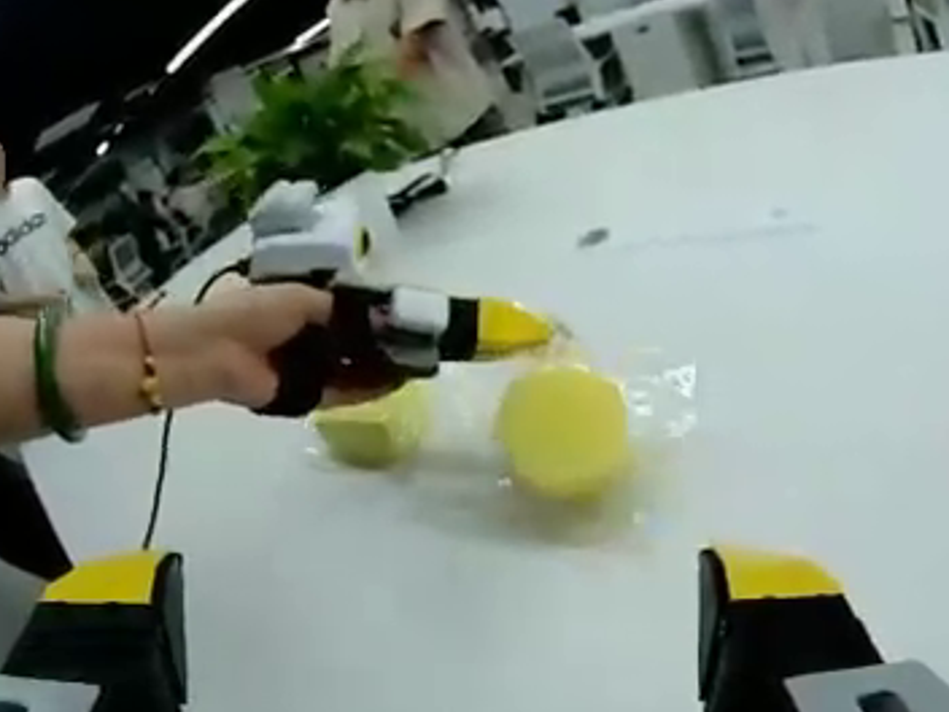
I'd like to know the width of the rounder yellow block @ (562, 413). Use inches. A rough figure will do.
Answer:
roughly 3 in
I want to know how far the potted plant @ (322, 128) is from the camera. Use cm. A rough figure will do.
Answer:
roughly 83 cm
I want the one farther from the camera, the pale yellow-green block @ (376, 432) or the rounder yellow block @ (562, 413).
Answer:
the pale yellow-green block
